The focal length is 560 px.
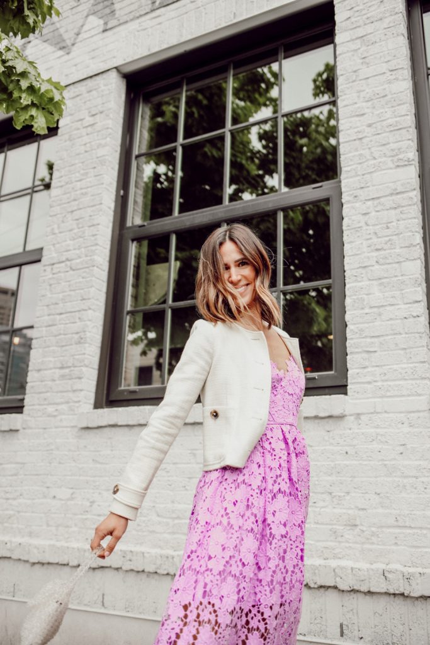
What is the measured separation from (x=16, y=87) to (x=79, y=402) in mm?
1927

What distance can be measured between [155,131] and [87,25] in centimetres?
109

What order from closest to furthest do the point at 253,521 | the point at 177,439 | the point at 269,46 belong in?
the point at 253,521
the point at 177,439
the point at 269,46

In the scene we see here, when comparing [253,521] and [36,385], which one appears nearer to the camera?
[253,521]

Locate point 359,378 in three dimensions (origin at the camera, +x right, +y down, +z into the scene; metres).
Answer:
(0.75, 0.29, 2.93)

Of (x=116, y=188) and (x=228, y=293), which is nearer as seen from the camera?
(x=228, y=293)

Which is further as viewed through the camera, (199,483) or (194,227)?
(194,227)

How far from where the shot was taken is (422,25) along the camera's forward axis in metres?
3.47

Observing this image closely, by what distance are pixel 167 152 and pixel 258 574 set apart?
3.50m

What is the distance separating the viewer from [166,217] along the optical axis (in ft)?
13.4

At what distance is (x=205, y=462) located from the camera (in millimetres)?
1614

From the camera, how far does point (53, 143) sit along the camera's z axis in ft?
16.0

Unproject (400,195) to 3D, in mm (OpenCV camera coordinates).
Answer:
(1006, -689, 3068)

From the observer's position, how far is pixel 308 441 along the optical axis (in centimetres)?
298

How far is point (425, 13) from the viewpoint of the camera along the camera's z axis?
352cm

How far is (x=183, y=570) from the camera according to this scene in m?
1.47

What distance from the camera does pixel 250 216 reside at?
3727mm

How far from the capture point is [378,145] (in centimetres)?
320

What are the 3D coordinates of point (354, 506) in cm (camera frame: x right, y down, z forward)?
(69, 91, 279)

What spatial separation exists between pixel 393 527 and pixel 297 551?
129 centimetres

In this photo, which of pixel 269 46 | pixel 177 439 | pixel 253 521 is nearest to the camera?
pixel 253 521

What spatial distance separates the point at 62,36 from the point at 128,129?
1.09 meters

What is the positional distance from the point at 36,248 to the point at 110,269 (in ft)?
2.90
